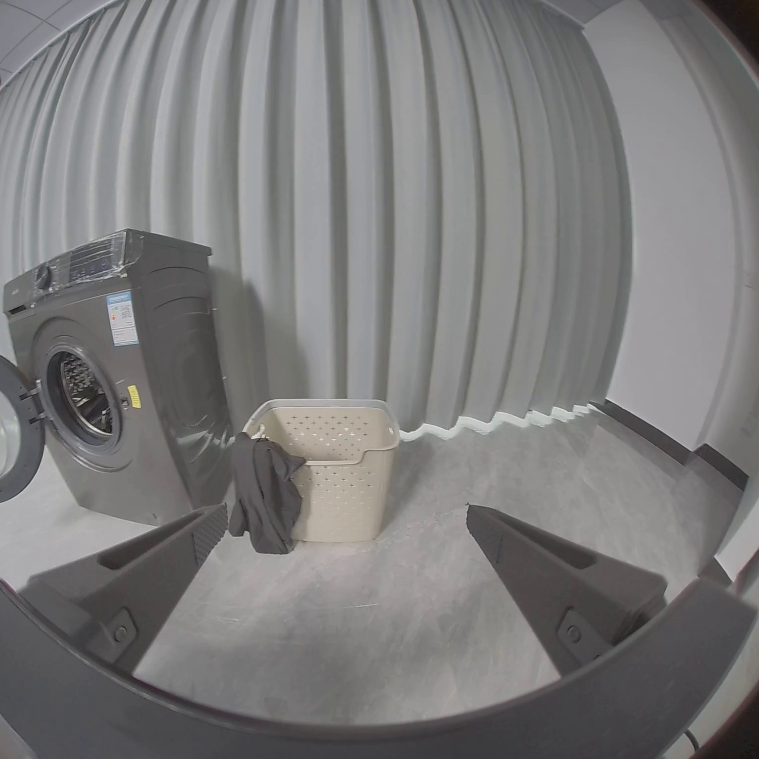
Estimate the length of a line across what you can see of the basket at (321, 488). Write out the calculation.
True span ≈ 42.9 cm
Opposite edges: (320, 542), (323, 399)
Span in pixels = sqrt((323 - 320)^2 + (542 - 399)^2) = 143 px
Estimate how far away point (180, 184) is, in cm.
77.7
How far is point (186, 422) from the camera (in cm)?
63.2
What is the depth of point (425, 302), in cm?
100.2
